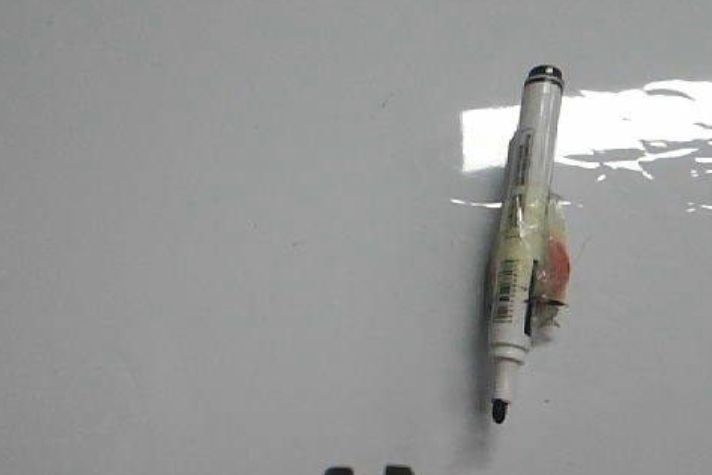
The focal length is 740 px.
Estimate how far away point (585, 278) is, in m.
0.28
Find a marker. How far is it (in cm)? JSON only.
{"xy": [518, 260], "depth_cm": 25.9}
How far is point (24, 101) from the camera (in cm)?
31.9
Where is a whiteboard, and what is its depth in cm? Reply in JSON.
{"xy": [191, 212], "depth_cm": 29.8}
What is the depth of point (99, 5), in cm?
33.4
